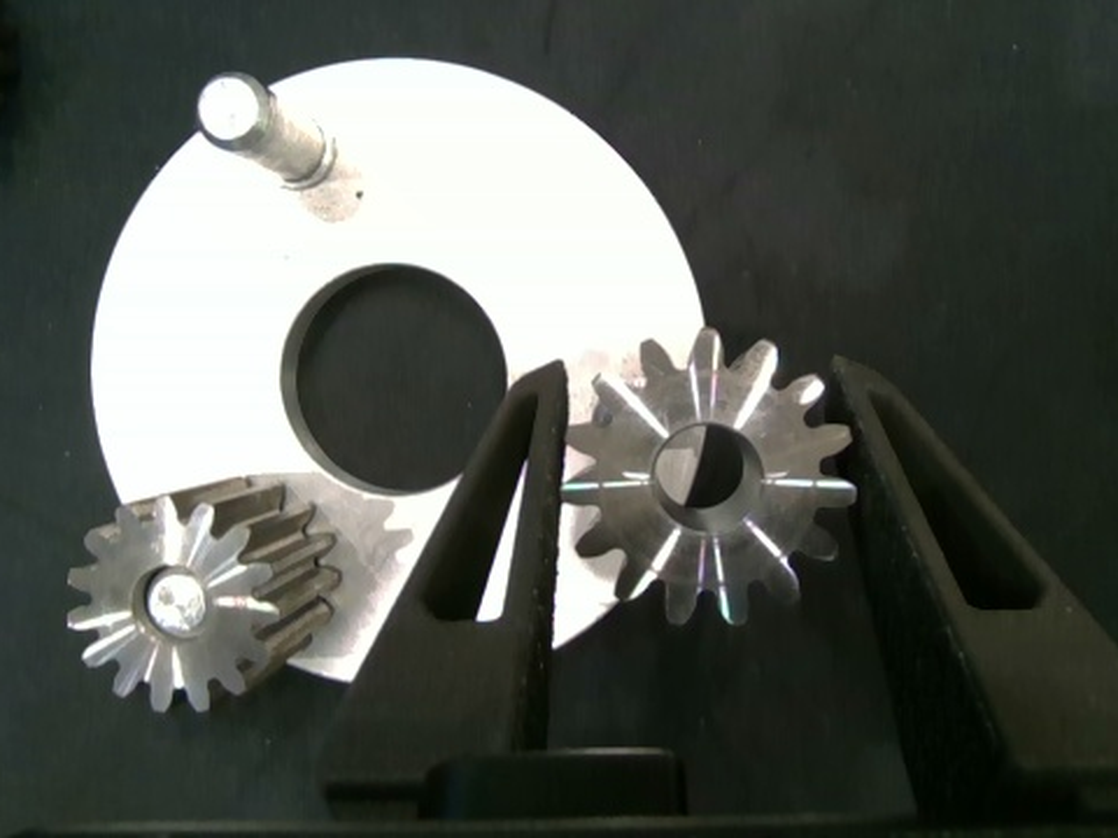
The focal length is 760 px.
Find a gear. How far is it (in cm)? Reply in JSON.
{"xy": [718, 548], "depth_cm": 10.5}
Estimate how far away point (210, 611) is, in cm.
14.2
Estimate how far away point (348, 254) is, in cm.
16.4
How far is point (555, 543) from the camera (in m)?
0.097
